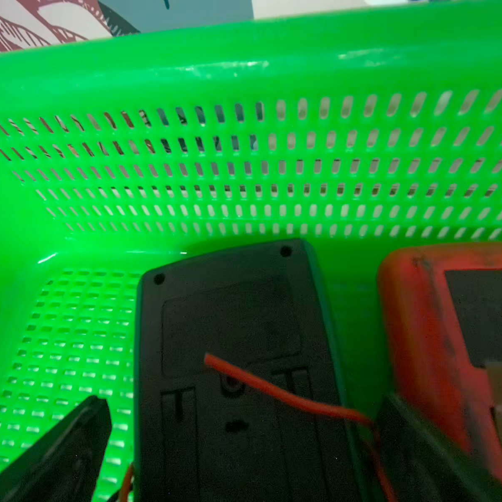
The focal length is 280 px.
Question: Could you tell me how far to the left or right the orange-red multimeter at pixel column 416, row 326 is from the fingers? [m] Roughly is fine.
Answer: 0.06 meters to the right

Question: Determine the axial distance between the fingertips and the dark green multimeter at pixel column 238, row 339. [m] Roughly is fine.
Answer: Around 0.02 meters

Question: How far ahead of the fingertips, along the approach axis, is the orange-red multimeter at pixel column 416, row 326? [m] Roughly is fine.
Answer: Around 0.02 meters

Question: how far left right up down to get on the green basket at pixel column 229, row 52
[m] Roughly is fine.
Answer: 0.00 meters to the left / 0.10 meters up

Question: If the end effector travels 0.02 meters straight along where it's pointed, does it stop short of the green basket at pixel column 229, row 52?
Answer: Yes

Question: What planar move lines the claw up with the dark green multimeter at pixel column 238, row 339, no forward motion? [m] Roughly is fine.
Answer: 0.00 meters to the left / 0.01 meters up

